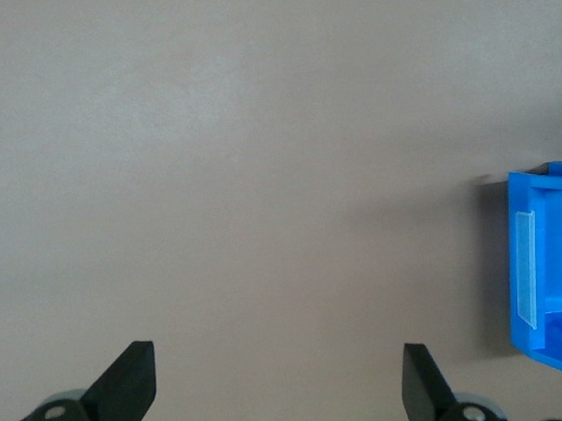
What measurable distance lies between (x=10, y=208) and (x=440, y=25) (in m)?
0.630

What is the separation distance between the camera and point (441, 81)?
533mm

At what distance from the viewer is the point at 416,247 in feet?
1.910

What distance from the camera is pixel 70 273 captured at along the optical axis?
0.623 meters

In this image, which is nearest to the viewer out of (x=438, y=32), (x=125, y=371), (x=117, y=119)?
(x=125, y=371)

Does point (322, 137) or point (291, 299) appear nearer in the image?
point (322, 137)

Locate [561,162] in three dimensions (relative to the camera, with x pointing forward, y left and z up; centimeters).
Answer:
(53.4, -37.1, 6.4)

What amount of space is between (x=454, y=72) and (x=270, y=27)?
24.3 cm

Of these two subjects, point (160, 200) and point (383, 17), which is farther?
point (160, 200)

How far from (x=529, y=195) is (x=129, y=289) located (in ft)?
1.820

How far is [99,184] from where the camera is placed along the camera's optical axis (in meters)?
0.593

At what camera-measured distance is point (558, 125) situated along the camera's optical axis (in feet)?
1.741

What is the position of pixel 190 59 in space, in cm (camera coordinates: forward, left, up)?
(55.2, 11.7, 19.6)

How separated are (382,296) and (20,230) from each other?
52.4 centimetres

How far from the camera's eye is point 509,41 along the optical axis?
20.32 inches

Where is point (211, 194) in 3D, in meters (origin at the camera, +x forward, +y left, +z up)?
(0.586, 0.094, 0.022)

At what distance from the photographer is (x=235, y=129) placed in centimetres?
56.7

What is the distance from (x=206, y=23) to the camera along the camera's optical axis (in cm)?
54.1

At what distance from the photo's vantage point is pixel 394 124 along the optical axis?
1.806 feet

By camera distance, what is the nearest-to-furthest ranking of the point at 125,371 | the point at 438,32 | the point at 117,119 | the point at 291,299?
the point at 125,371 → the point at 438,32 → the point at 117,119 → the point at 291,299

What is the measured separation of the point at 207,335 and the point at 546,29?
2.027 feet

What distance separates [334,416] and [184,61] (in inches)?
22.03

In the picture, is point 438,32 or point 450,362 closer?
point 438,32
